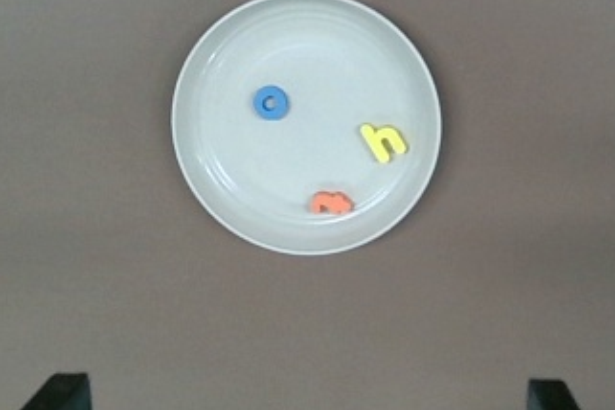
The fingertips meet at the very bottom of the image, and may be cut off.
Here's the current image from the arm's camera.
Report fingertip-to-plate at (x=307, y=108) range.
1) 408 millimeters
2) 250 millimeters
Answer:
1
